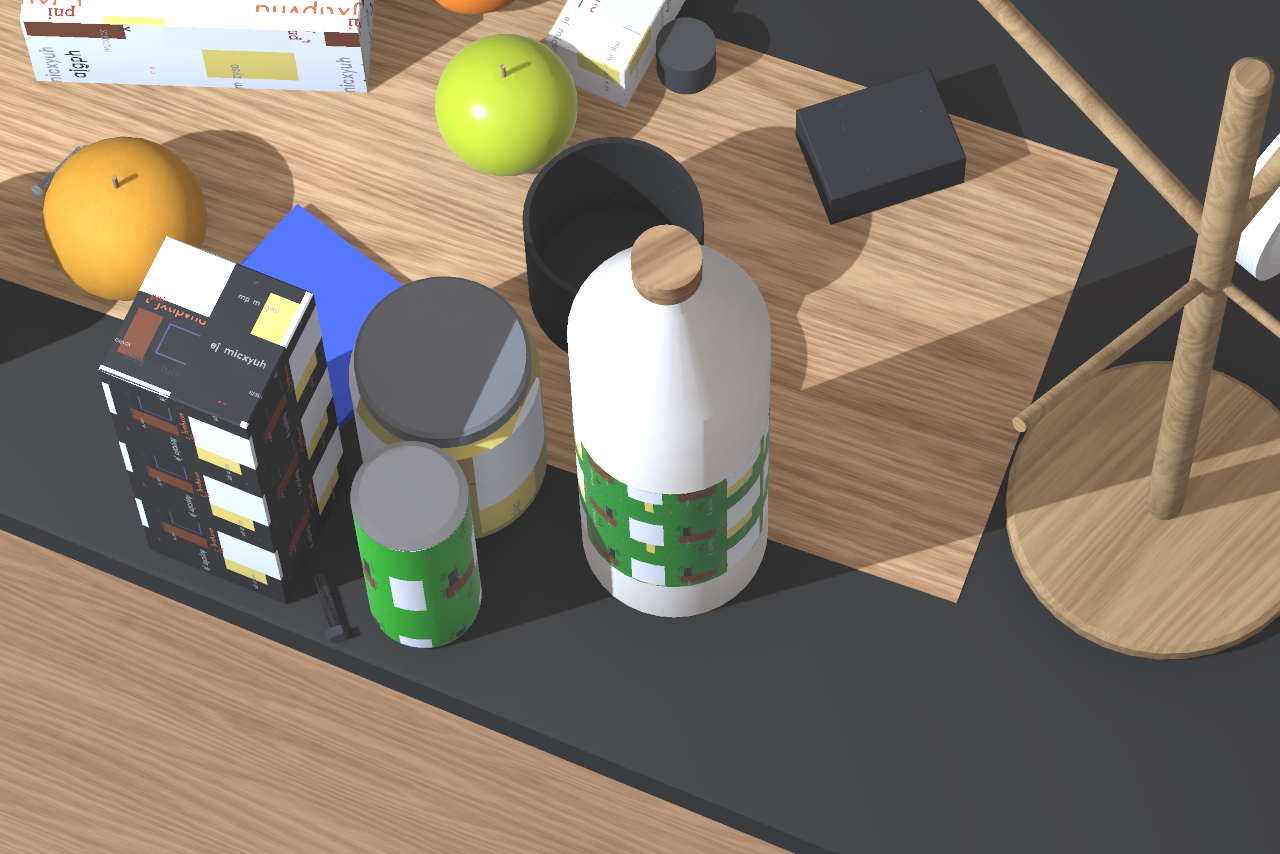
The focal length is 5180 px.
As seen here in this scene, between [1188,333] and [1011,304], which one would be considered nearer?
[1188,333]

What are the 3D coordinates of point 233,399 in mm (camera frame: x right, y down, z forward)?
(-176, -12, 2244)

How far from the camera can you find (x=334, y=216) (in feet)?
8.250

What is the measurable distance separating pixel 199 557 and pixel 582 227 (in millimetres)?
251

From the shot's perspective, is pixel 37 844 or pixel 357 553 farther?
pixel 37 844

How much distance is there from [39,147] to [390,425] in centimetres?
29.8

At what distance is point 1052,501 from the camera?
243.7 centimetres

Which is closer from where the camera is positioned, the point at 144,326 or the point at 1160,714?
the point at 144,326

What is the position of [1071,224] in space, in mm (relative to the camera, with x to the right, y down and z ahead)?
(209, -98, 2506)

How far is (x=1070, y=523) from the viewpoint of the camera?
7.979ft

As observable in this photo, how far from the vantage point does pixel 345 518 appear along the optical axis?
2455 mm

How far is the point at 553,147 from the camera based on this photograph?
248.7cm

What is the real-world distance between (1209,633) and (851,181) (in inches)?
11.01

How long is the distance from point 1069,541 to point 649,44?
0.325 meters

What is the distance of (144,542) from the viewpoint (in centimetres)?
245.2

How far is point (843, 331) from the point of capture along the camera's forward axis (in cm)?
248.7

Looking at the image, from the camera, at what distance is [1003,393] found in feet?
8.112
